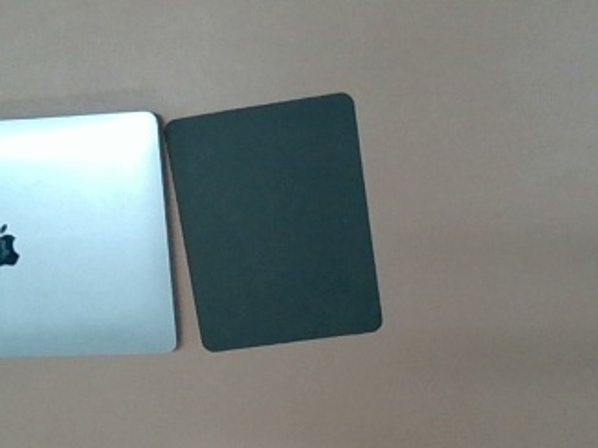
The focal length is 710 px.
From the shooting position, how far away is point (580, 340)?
62.0cm

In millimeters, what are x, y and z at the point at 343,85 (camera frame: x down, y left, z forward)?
(-115, -38, 611)

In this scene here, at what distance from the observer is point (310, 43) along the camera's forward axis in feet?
1.998

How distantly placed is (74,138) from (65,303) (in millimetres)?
147

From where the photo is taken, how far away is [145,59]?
618 mm

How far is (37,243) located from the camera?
63.0 centimetres

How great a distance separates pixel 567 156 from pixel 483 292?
134 mm

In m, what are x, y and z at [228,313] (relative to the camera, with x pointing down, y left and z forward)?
(0.081, 0.064, 0.636)

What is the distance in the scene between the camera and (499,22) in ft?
1.965

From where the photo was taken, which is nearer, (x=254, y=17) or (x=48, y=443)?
(x=254, y=17)

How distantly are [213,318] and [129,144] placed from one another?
16.9cm

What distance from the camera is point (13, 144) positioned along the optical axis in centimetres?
62.2

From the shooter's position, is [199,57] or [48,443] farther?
[48,443]

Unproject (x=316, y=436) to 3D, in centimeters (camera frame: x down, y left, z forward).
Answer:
(19.6, -1.6, 64.3)

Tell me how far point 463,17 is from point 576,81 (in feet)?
0.356

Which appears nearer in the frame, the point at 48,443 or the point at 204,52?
the point at 204,52

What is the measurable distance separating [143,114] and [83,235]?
0.391 ft

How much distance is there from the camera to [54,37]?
621mm

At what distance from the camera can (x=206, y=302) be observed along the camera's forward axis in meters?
0.636

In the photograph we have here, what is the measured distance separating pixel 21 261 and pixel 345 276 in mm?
290

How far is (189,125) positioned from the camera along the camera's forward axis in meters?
0.620
